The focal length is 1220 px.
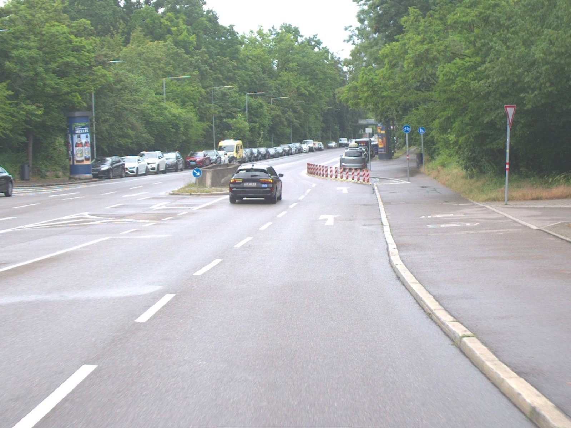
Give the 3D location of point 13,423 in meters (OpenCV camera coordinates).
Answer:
(-1.70, 1.30, 7.63)

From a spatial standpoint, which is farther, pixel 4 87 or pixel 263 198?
pixel 4 87

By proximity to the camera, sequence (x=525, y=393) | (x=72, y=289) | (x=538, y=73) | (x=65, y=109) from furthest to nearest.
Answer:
(x=65, y=109) → (x=538, y=73) → (x=72, y=289) → (x=525, y=393)

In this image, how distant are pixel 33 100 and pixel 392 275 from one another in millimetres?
55299

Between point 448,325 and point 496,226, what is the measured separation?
52.6 feet

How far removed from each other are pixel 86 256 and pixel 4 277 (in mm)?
4348

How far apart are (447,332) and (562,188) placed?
3073 cm

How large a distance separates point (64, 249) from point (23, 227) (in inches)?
299

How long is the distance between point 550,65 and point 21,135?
3878 cm

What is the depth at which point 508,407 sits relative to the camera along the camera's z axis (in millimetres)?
8567

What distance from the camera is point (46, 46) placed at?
75600mm

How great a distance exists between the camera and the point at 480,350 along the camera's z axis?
10.8 m

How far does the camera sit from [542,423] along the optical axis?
7842 millimetres

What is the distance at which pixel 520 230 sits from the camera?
27659 mm

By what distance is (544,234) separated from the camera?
83.2ft

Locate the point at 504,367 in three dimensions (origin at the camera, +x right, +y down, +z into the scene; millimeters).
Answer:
(1732, 1214, 9709)

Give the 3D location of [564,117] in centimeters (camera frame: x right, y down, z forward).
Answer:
(997, -344, 4376)

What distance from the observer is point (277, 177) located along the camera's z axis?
147 ft

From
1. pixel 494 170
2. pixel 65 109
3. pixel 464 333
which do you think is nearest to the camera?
pixel 464 333

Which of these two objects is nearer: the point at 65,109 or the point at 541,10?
the point at 541,10

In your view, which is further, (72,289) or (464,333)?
(72,289)

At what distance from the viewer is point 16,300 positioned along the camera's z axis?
50.2 feet

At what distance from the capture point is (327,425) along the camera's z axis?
7.72 m
